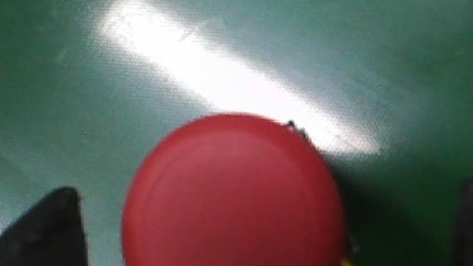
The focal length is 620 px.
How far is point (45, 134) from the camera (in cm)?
18.7
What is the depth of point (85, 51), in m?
0.191
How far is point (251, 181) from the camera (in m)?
0.112
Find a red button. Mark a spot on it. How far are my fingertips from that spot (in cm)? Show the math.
Where the fingertips would meet: at (282, 233), depth ≈ 11.7 cm
Red button: at (233, 225), depth ≈ 11.0 cm
Ahead = object depth - fingertip depth = 11.0 - 11.7 = -0.7 cm
Right of the fingertips ≈ -0.9 cm
Down from the fingertips ≈ -0.3 cm
Total distance = √(ahead² + right² + down²) = √((-0.7)² + (-0.9)² + (-0.3)²) = 1.2 cm
